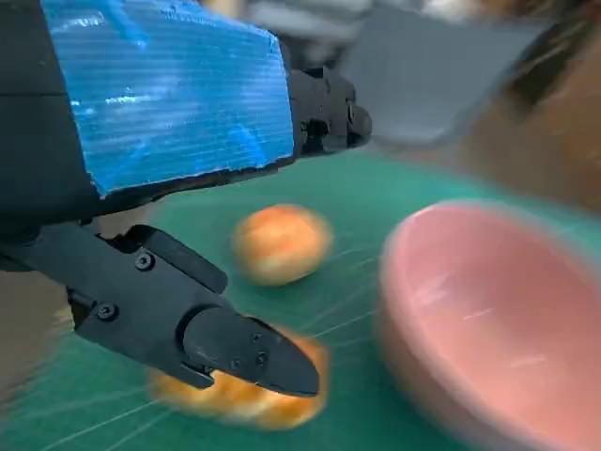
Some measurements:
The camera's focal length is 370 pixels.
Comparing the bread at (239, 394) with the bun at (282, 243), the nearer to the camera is the bread.
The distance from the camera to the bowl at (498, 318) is 12.8 in.
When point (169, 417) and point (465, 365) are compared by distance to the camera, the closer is point (169, 417).
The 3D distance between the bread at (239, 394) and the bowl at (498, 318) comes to 9.2 in.
